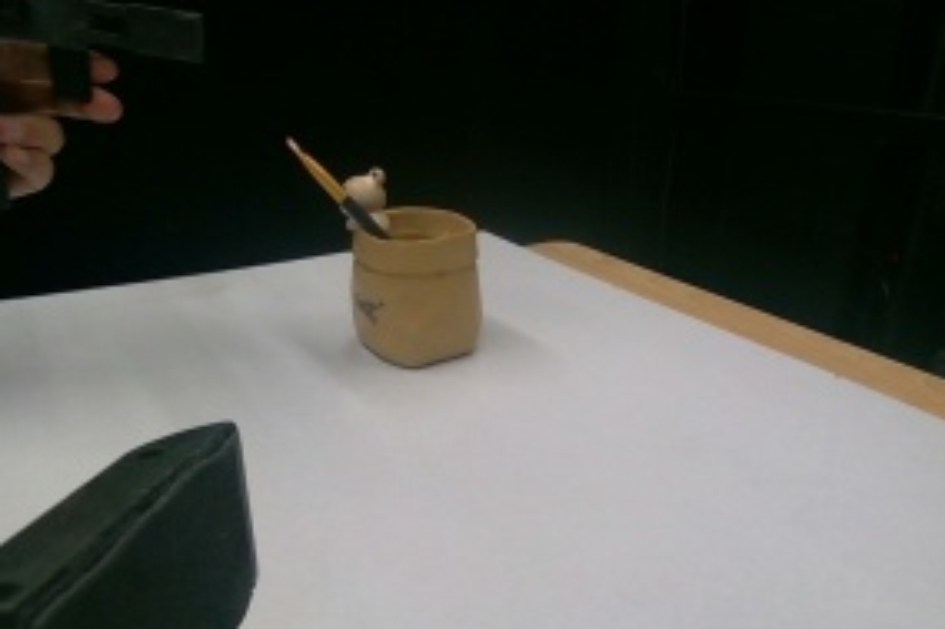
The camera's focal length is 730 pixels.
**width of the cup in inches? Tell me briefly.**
Somewhere near 2.8 in.

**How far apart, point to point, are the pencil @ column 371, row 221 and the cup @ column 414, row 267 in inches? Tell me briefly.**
Straight line: 1.8 in.

